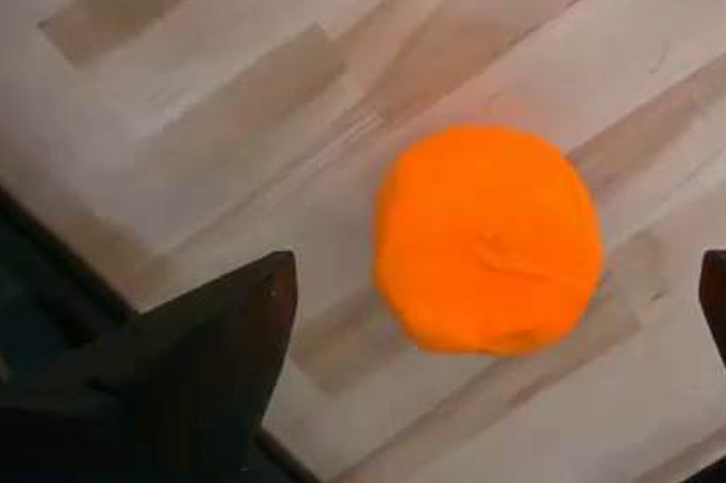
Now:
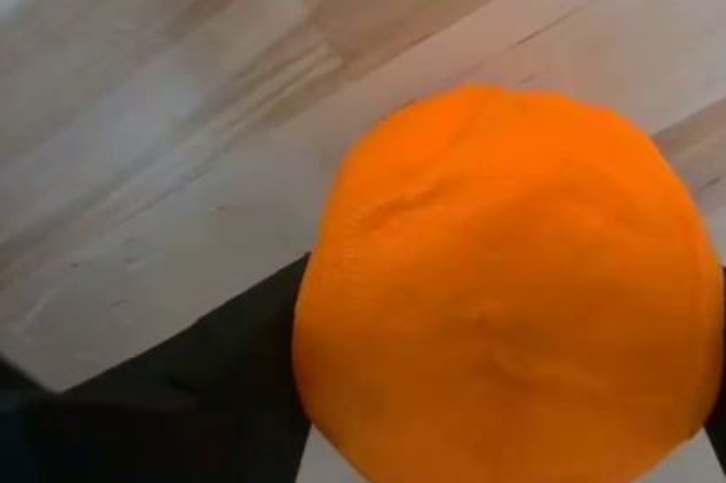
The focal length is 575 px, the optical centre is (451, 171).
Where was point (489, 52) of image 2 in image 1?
[469, 109]
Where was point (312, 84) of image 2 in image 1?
[368, 133]
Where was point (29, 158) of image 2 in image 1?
[196, 189]
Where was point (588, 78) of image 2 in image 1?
[527, 120]
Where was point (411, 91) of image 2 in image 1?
[425, 134]
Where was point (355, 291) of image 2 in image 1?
[416, 227]
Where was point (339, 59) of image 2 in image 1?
[383, 118]
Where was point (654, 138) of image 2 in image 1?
[570, 154]
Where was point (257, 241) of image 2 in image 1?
[332, 235]
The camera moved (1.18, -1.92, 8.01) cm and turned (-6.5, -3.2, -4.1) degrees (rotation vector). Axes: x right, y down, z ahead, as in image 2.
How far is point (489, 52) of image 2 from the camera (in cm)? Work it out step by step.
Match in image 1: (469, 109)
Lens distortion: small
With the camera's turn undone = (469, 109) rotated by (6.5, 3.2, 4.1) degrees = (509, 44)
Parallax in x = 509 - 489 = 20 px
Pixels from centre = 509 - 451 = 58 px
Depth = (focal length × move right - pixels from centre × move ahead) / parallax = (575 × 1.18 - 58 × 8.01) / 20 = (678.5 - 464.58) / 20 = 213.92 / 20 = 10.7 cm
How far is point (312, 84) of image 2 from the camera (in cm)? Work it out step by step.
Match in image 1: (368, 133)
Lens distortion: small
With the camera's turn undone = (368, 133) rotated by (6.5, 3.2, 4.1) degrees = (405, 62)
Parallax in x = 405 - 312 = 93 px
Pixels from centre = 405 - 451 = -46 px
Depth = (focal length × move right - pixels from centre × move ahead) / parallax = (575 × 1.18 - (-46) × 8.01) / 93 = (678.5 - (-368.46)) / 93 = 1046.96 / 93 = 11.3 cm
